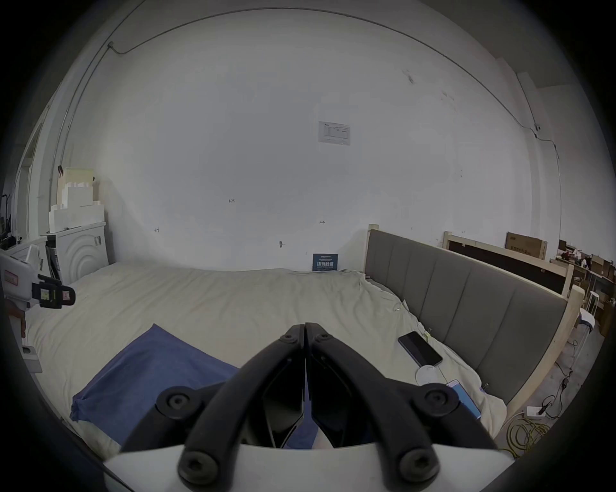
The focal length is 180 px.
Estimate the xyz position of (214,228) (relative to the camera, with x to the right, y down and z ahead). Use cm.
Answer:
(-64.6, -12.6, 114.2)

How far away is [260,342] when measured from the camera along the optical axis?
0.516 m

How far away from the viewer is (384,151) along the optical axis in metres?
1.167

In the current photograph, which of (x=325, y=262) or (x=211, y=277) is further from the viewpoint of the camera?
(x=325, y=262)

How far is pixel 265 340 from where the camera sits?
20.76 inches

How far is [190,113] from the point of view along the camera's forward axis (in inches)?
36.70

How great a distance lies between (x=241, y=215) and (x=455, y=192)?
1852mm

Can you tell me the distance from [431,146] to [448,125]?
1.382 feet

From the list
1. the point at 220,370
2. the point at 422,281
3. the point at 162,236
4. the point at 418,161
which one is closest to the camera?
the point at 220,370

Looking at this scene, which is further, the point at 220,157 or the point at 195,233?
the point at 195,233

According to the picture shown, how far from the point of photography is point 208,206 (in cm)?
110.7

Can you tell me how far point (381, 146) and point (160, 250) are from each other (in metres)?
1.862

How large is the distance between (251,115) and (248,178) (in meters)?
0.473

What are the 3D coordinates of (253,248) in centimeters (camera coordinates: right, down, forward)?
(-37.1, 1.4, 120.2)

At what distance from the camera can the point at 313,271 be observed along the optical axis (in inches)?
47.72

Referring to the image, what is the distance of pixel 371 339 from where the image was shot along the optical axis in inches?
20.98

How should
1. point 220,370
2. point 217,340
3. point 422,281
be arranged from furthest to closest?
point 422,281 → point 217,340 → point 220,370

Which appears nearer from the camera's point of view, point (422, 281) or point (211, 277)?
point (422, 281)

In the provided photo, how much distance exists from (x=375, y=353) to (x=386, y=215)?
1.044m

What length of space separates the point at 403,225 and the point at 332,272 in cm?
67.9

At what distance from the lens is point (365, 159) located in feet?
3.831

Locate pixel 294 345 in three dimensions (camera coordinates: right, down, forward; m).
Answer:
(-0.007, 0.048, 0.080)

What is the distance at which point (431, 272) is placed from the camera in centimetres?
56.9
